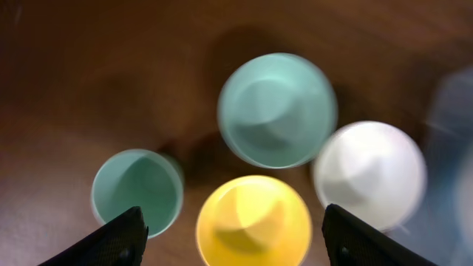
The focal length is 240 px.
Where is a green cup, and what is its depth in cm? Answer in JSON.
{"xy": [278, 102], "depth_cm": 29.5}
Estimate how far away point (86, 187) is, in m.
0.283
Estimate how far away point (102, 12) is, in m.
0.283
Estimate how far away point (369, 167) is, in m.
0.304
